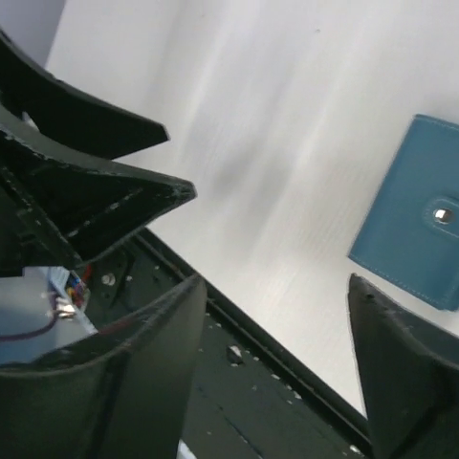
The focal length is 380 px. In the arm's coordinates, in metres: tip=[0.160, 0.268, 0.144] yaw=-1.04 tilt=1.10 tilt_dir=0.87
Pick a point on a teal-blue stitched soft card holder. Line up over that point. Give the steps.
Teal-blue stitched soft card holder: at (456, 179)
Spot straight below the gripper: (381, 282)
Gap right in the picture ~ 0.054 m
Gap up in the picture ~ 0.061 m
Picture right, in the arm's axes = (cos(yaw), sin(yaw)) = (cos(-1.04), sin(-1.04)) = (0.506, -0.862)
Picture up, in the arm's axes = (-sin(yaw), cos(yaw)) = (0.862, 0.506)
Move = gap right * picture right + gap up * picture up = 0.054 * (0.506, -0.862) + 0.061 * (0.862, 0.506) = (0.080, -0.016) m
Goal = tip + move = (0.160, 0.268) + (0.080, -0.016) = (0.240, 0.252) m
Distance to move = sqrt(0.080**2 + (-0.016)**2) = 0.082 m
Lined up before the move (within 0.02 m)? 0.082 >= 0.02, so no
